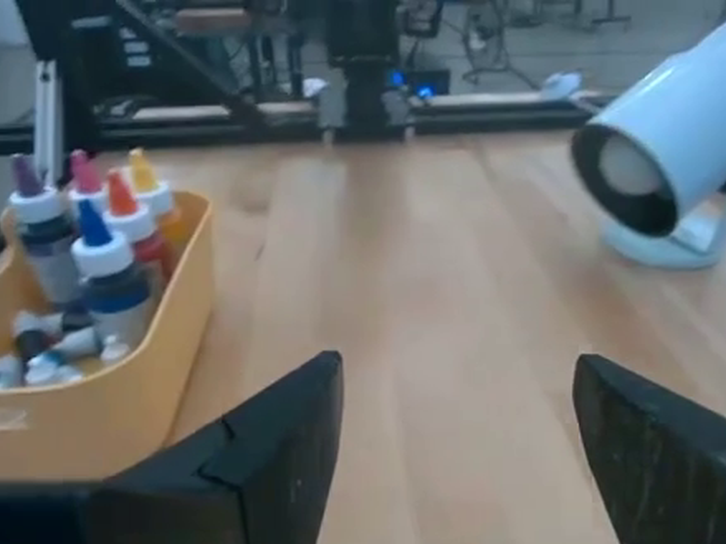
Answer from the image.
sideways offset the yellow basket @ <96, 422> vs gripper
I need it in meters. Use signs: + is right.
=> -0.151
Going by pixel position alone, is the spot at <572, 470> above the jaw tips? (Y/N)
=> N
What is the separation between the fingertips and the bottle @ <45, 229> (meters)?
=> 0.334
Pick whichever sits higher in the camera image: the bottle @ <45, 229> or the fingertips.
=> the bottle @ <45, 229>
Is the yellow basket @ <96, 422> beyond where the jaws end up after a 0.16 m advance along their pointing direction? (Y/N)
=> N
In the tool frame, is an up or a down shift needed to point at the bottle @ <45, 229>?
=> down
